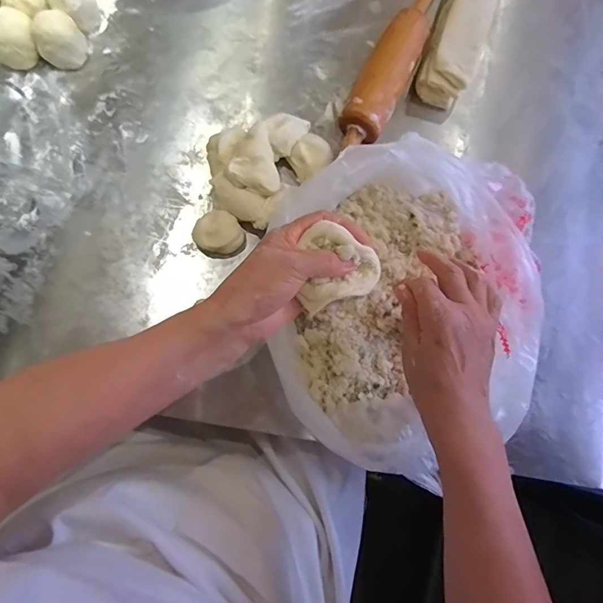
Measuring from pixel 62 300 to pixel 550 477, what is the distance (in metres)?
0.557

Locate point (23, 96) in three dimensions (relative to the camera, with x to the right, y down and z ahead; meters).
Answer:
(-0.341, -0.252, 0.537)

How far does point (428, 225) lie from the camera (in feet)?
1.661

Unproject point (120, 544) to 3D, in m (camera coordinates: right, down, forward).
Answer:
(-0.153, 0.205, 0.370)

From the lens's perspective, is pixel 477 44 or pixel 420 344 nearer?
pixel 420 344

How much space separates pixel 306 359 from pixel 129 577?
23.2 centimetres

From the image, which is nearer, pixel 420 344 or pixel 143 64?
pixel 420 344

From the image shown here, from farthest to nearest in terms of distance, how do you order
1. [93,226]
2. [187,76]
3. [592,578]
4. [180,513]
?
[592,578], [187,76], [93,226], [180,513]

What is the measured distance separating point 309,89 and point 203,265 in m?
0.264

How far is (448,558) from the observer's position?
0.334 metres

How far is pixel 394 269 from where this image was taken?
479mm

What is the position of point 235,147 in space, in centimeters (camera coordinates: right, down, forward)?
(-7.5, -17.5, 49.6)

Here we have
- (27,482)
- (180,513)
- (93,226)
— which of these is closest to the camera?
(27,482)

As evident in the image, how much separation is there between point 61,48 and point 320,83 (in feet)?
1.030

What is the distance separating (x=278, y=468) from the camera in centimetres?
51.0

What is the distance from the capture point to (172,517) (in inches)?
15.67

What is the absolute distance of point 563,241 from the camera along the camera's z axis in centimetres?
52.5

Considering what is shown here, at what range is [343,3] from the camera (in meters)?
0.580

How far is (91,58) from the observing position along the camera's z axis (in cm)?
54.5

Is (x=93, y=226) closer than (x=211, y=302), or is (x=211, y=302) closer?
(x=211, y=302)

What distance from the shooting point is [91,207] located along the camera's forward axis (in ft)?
1.658

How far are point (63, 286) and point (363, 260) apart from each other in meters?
0.334

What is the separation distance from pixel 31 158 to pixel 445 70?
1.638 ft
